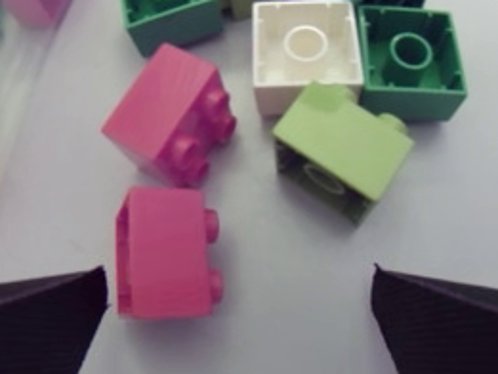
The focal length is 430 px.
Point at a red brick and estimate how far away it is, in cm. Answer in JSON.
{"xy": [165, 252], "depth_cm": 9.7}
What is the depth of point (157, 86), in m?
0.116
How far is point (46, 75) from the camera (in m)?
0.162
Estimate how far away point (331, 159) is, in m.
0.102
